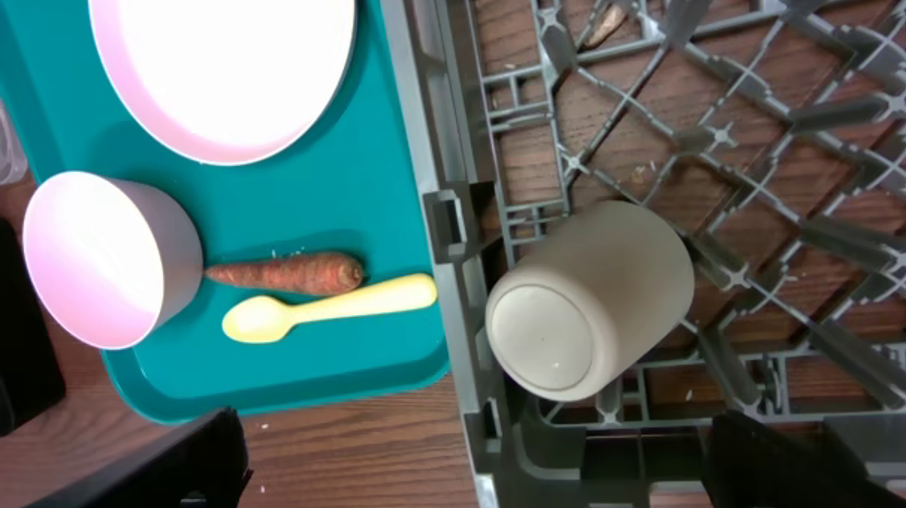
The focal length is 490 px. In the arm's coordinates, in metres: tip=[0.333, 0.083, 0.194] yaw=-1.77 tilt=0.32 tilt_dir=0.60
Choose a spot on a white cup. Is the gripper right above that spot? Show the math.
White cup: at (589, 301)
Where the gripper would land: (531, 303)
Offset right in the picture ≈ 0.022 m
Offset up in the picture ≈ 0.004 m
Picture right, in the arm's axes = (cos(yaw), sin(yaw)) = (cos(-1.77), sin(-1.77)) = (-0.198, -0.980)
Picture up, in the arm's axes = (-sin(yaw), cos(yaw)) = (0.980, -0.198)
Move = offset right × picture right + offset up × picture up = 0.022 × (-0.198, -0.980) + 0.004 × (0.980, -0.198) = (0.000, -0.022) m
Goal = tip + move = (0.333, 0.083) + (0.000, -0.022) = (0.333, 0.061) m
Distance to move = √(0.000² + (-0.022)²) = 0.022 m
Lined up (within 0.02 m)? 0.022 ≥ 0.02, so no
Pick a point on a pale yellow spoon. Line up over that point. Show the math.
Pale yellow spoon: at (260, 318)
Where the gripper would land: (531, 303)
Offset right in the picture ≈ -0.197 m
Offset up in the picture ≈ -0.057 m
Picture right, in the arm's axes = (cos(yaw), sin(yaw)) = (cos(-1.77), sin(-1.77)) = (-0.198, -0.980)
Picture up, in the arm's axes = (-sin(yaw), cos(yaw)) = (0.980, -0.198)
Move = offset right × picture right + offset up × picture up = -0.197 × (-0.198, -0.980) + (-0.057) × (0.980, -0.198) = (-0.017, 0.204) m
Goal = tip + move = (0.333, 0.083) + (-0.017, 0.204) = (0.316, 0.287) m
Distance to move = √((-0.017)² + 0.204²) = 0.205 m
Already lined up (within 0.02 m)? 0.205 ≥ 0.02, so no
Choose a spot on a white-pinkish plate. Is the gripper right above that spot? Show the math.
White-pinkish plate: at (225, 59)
Where the gripper would land: (531, 303)
Offset right in the picture ≈ -0.215 m
Offset up in the picture ≈ 0.114 m
Picture right, in the arm's axes = (cos(yaw), sin(yaw)) = (cos(-1.77), sin(-1.77)) = (-0.198, -0.980)
Picture up, in the arm's axes = (-sin(yaw), cos(yaw)) = (0.980, -0.198)
Move = offset right × picture right + offset up × picture up = -0.215 × (-0.198, -0.980) + 0.114 × (0.980, -0.198) = (0.154, 0.188) m
Goal = tip + move = (0.333, 0.083) + (0.154, 0.188) = (0.487, 0.271) m
Distance to move = √(0.154² + 0.188²) = 0.243 m
Lined up (within 0.02 m)? 0.243 ≥ 0.02, so no
